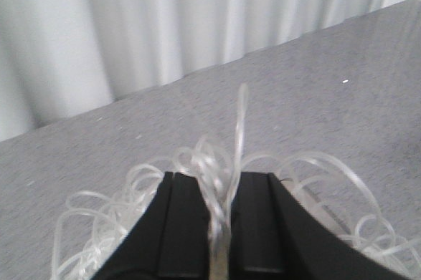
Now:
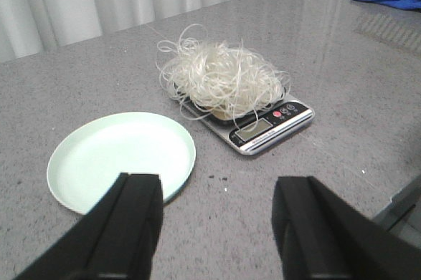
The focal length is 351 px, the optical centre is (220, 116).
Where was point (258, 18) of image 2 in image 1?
[320, 79]
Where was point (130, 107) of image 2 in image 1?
hidden
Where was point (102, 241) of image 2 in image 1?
on the gripper
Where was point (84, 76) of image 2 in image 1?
[77, 188]
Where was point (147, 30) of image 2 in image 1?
[171, 96]
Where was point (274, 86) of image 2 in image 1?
out of view
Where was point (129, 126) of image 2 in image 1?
out of view
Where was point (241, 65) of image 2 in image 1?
hidden
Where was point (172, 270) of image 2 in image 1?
out of view
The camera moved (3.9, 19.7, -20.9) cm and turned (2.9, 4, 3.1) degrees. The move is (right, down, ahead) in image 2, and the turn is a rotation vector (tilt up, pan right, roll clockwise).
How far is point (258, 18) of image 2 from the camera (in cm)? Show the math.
Same point in image 1: (320, 79)
Lens distortion: small
With the camera's turn undone = (320, 79) rotated by (-2.9, -4, -3.1) degrees = (292, 93)
Shift in y = 93 - 18 = 75 px
Pixels from centre = 93 - 116 = -23 px
Depth = (focal length * move down - pixels from centre * move ahead) / shift = (351 * 19.7 - (-23) * (-20.9)) / 75 = (6914.7 - 480.7) / 75 = 6434 / 75 = 85.8 cm
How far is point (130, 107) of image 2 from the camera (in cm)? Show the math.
Same point in image 1: hidden, so can't triangulate
Depth by eye ≈ 56.7 cm
